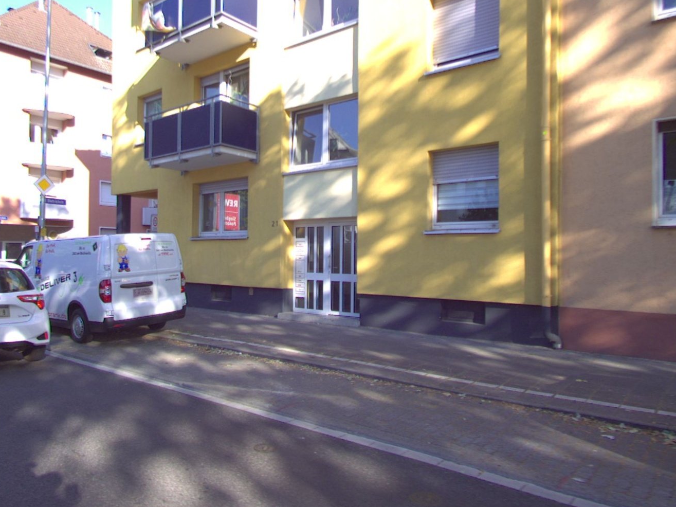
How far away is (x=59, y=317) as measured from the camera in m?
6.60

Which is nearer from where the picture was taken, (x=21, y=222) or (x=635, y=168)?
(x=635, y=168)

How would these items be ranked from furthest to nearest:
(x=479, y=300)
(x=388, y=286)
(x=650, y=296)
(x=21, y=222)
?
(x=21, y=222)
(x=388, y=286)
(x=479, y=300)
(x=650, y=296)

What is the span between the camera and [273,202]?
11528 mm

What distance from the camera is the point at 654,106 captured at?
7.62m

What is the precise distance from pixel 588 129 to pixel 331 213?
15.6 feet

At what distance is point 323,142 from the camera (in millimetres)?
12726

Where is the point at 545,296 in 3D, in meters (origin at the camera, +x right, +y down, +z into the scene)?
(3.09, 0.62, 8.14)

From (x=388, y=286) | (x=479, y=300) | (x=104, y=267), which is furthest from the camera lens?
(x=388, y=286)

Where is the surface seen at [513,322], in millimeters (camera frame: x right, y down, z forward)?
(2775, 1074, 8581)

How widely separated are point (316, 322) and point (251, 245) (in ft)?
8.33

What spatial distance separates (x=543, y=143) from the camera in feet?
27.2

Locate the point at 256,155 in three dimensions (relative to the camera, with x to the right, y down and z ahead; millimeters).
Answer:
(-1909, -2222, 11796)

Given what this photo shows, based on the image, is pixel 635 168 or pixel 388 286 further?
pixel 388 286

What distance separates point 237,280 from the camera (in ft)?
39.9

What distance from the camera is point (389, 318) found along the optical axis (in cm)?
997

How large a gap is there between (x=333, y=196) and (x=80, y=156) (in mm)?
22405

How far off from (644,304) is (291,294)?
6.69 meters

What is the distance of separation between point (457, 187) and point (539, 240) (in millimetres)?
1778

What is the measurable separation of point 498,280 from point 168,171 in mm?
9299

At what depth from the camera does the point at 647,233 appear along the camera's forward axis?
24.9 feet

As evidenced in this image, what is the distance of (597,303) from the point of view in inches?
313

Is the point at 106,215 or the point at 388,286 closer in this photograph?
the point at 388,286
